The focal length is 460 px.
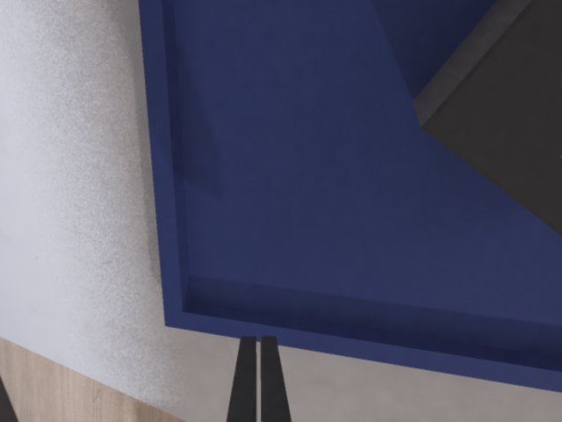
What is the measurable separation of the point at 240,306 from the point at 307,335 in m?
0.025

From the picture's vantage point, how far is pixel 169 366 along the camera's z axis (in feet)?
0.559

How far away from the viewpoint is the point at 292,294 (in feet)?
0.473

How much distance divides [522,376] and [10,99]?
178 millimetres

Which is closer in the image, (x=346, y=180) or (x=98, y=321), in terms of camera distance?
(x=346, y=180)

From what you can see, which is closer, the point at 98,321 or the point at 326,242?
the point at 326,242

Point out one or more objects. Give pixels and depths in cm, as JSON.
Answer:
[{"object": "cube", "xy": [551, 116], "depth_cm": 7.4}, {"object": "tray", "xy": [359, 202], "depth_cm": 12.9}]

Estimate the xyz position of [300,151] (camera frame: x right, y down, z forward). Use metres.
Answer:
(0.006, -0.017, 0.128)

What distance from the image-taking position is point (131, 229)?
6.06 inches

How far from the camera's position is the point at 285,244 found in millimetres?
139

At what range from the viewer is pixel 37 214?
161 mm

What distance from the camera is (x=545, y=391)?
139 millimetres

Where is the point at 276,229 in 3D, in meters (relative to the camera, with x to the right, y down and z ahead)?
(-0.001, 0.006, 0.138)

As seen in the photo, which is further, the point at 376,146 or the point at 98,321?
the point at 98,321

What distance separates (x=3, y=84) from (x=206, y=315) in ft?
0.329

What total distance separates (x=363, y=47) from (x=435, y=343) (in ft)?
0.282

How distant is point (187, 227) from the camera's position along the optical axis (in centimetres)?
14.5

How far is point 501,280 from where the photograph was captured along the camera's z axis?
127mm
